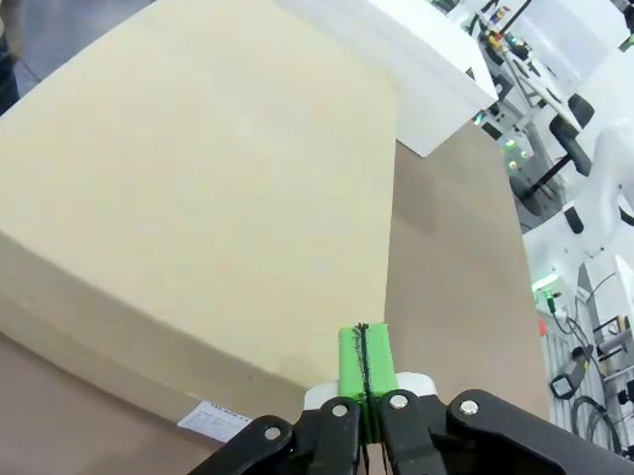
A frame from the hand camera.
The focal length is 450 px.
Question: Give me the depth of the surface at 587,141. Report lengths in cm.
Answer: 258.9 cm

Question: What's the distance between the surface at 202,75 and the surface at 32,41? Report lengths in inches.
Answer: 67.1 in

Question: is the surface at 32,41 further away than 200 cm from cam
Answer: no

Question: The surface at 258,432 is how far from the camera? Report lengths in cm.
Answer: 10.0 cm

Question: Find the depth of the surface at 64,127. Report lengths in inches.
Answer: 7.1 in

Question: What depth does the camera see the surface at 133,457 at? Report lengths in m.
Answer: 0.224 m

